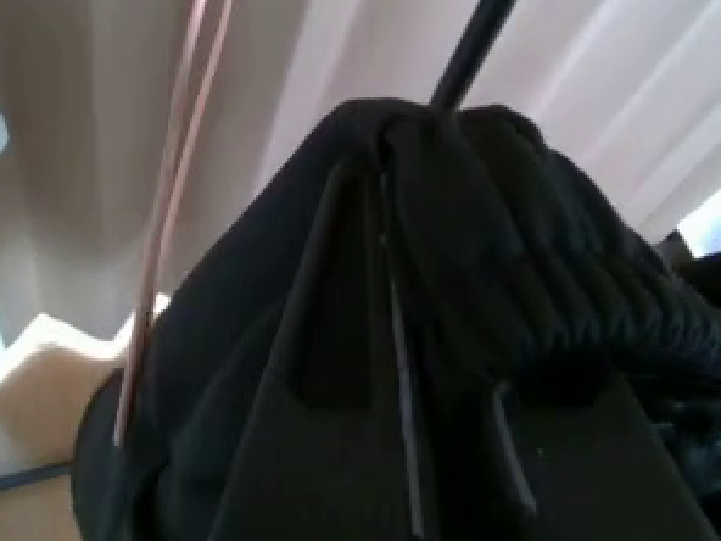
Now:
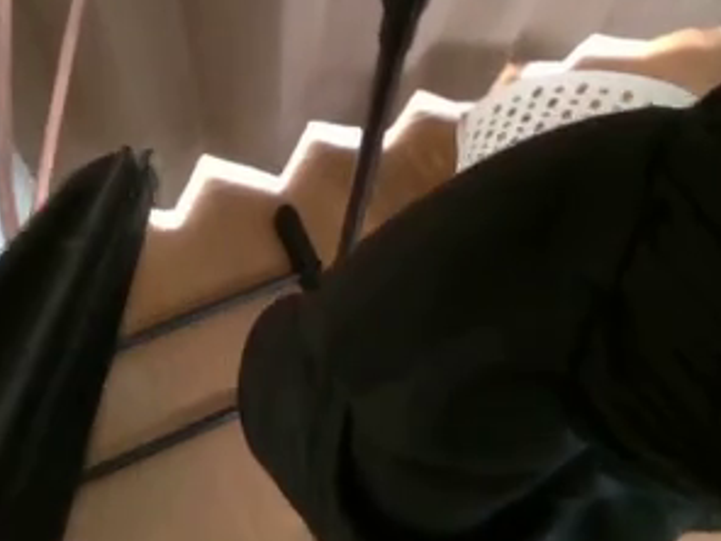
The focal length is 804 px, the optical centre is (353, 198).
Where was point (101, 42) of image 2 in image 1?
[87, 185]
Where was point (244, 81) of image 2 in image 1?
[208, 236]
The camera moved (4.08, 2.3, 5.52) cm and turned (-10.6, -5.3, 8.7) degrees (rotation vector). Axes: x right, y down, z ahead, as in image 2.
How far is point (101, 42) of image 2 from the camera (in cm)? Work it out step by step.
In image 1: (87, 185)
Lens distortion: small
With the camera's turn undone = (87, 185) rotated by (10.6, 5.3, -8.7) degrees = (154, 72)
Parallax in x = 154 - 101 = 53 px
Pixels from centre = 154 - 353 = -199 px
Depth = (focal length * move right - pixels from centre * move ahead) / parallax = (804 * 4.08 - (-199) * 5.52) / 53 = (3280.32 - (-1098.48)) / 53 = 4378.8 / 53 = 82.6 cm
